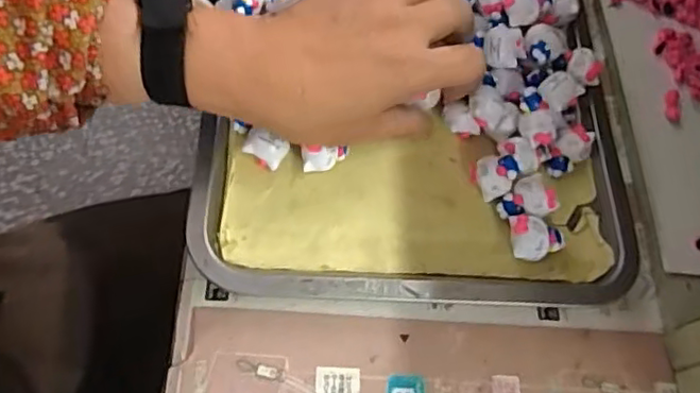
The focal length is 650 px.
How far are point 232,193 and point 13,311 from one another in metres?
0.20

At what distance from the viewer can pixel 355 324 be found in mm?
376

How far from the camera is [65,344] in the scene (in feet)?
1.55

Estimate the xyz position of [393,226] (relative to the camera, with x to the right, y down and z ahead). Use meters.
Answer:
(0.026, 0.017, 0.399)

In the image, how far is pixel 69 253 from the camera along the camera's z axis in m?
0.50

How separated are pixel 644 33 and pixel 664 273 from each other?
0.18 metres

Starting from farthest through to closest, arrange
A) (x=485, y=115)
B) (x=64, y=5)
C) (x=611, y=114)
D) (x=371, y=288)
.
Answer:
(x=611, y=114)
(x=485, y=115)
(x=371, y=288)
(x=64, y=5)

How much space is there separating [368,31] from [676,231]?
9.19 inches

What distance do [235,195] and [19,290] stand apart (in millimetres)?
195

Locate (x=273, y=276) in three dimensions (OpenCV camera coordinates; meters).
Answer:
(-0.042, 0.042, 0.363)

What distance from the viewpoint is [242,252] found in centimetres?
37.7

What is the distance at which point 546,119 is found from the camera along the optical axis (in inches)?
15.83

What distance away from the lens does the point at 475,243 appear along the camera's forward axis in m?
0.40

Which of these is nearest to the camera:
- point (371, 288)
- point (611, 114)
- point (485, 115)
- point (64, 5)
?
point (64, 5)

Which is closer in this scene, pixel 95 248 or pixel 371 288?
pixel 371 288

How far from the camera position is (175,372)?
0.36 meters

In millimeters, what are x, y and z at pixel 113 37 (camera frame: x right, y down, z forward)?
(-117, -79, 315)

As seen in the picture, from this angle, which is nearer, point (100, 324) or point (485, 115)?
point (485, 115)

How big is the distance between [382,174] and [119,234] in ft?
0.77

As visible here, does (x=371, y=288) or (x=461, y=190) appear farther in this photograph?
(x=461, y=190)

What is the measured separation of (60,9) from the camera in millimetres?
295

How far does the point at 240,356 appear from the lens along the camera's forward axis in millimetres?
362

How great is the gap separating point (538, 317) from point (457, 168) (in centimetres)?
10.1
